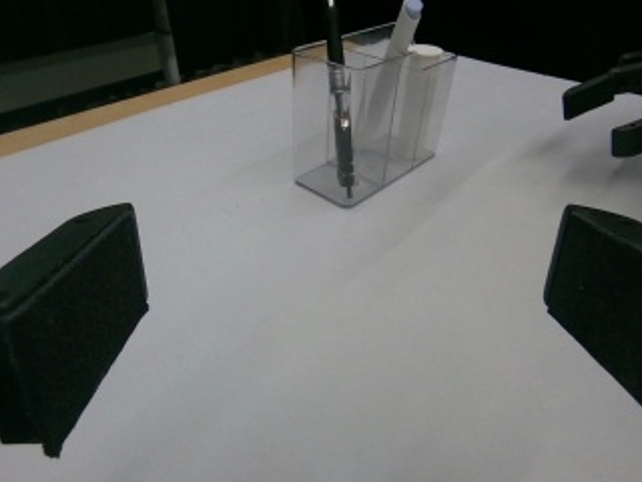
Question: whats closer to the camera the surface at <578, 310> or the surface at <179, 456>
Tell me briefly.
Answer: The closer one is the surface at <578, 310>.

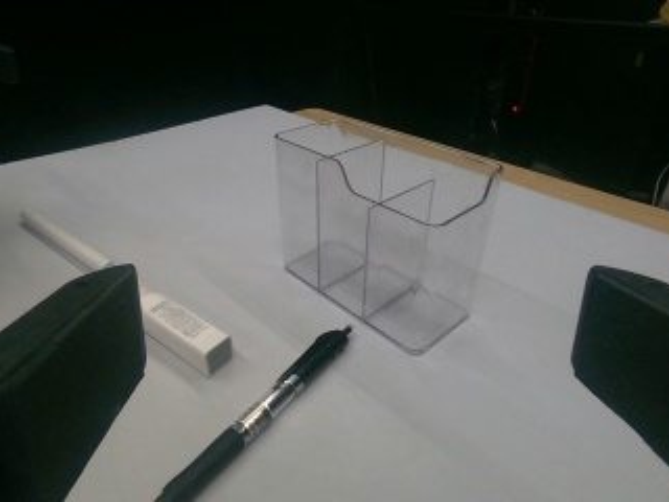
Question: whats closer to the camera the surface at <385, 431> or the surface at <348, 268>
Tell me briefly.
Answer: The closer one is the surface at <385, 431>.

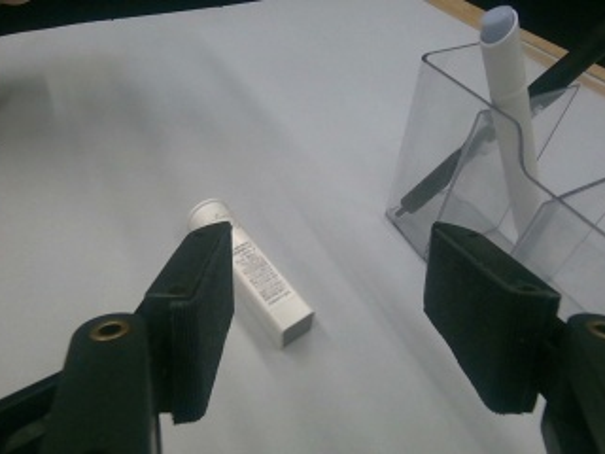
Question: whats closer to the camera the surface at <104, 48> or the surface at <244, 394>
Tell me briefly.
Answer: The closer one is the surface at <244, 394>.

